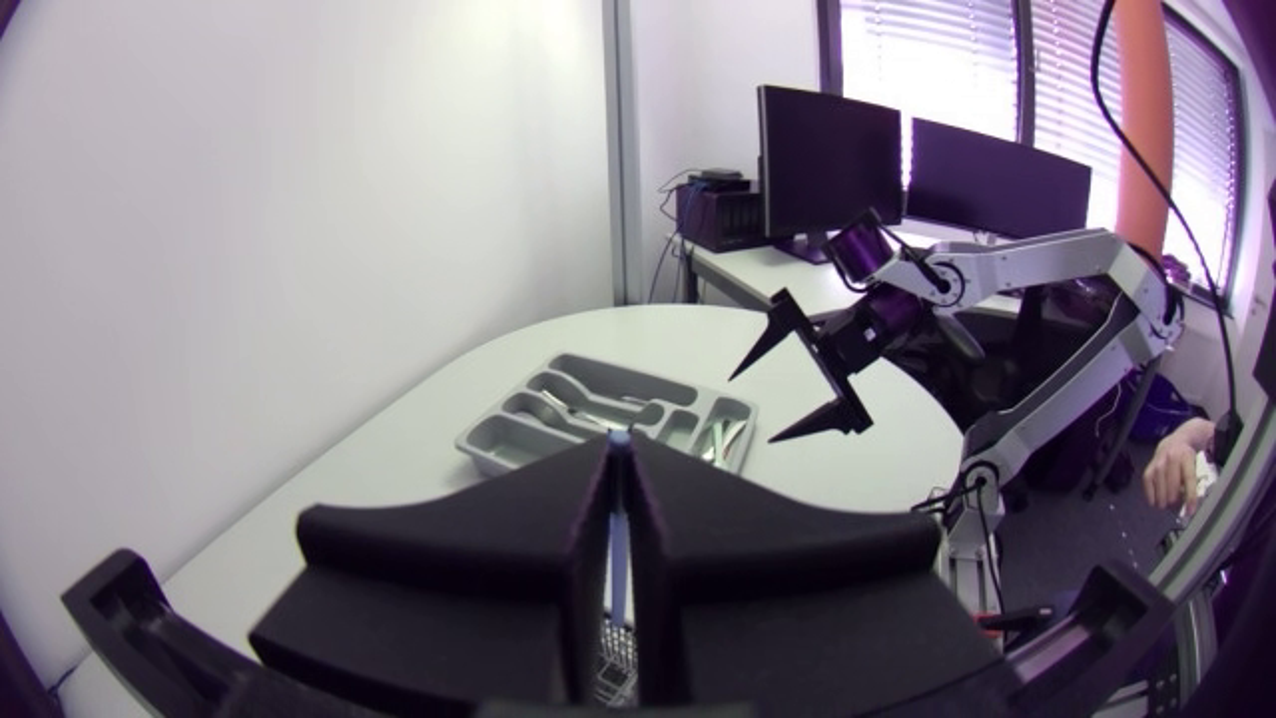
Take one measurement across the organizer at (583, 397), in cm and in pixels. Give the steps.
Real span ≈ 41.0 cm
Opposite edges: (482, 415), (756, 411)
Span in the image = √((756 - 482)² + (415 - 411)²) = 274 px
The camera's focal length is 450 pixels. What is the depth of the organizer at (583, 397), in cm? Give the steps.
Depth = focal length · real span / span in the image = 450 · 41.0 / 274 = 67.3 cm
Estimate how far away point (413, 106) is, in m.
0.696
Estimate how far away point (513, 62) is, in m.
0.892
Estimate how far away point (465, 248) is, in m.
0.896
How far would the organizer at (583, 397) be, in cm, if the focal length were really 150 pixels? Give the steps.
Depth = focal length · real span / span in the image = 150 · 41.0 / 274 = 22.4 cm
